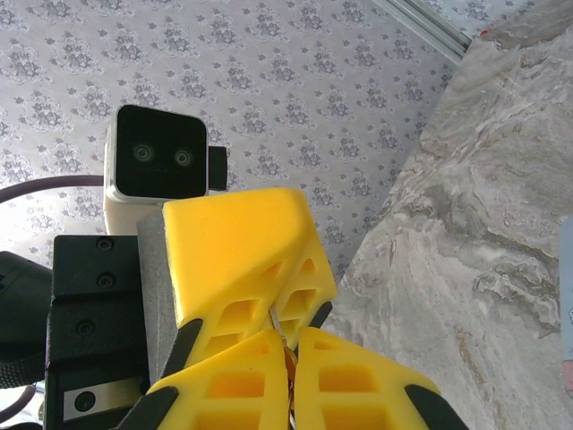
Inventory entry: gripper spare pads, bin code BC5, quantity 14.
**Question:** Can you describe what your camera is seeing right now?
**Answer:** Yellow gripper fingers and black mechanical parts, with a small white-and-black camera-like device beside them, are in front of a grey marble-patterned surface and floral wallpaper.

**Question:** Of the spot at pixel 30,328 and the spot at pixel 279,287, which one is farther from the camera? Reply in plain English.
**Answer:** When the spot at pixel 279,287 and the spot at pixel 30,328 are compared by camera distance, the farther is the spot at pixel 30,328.

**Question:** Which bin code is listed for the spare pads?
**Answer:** BC5

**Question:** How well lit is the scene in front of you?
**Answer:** Brightly and fairly evenly lit

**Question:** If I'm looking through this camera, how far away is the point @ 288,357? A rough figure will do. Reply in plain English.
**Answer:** The point @ 288,357 appears at a camera distance of 75 mm.

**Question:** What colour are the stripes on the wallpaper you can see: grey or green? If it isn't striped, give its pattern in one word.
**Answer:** Floral

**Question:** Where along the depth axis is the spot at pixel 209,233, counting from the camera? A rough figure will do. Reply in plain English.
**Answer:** From the viewpoint of this photo, the spot at pixel 209,233 is 88 mm away.

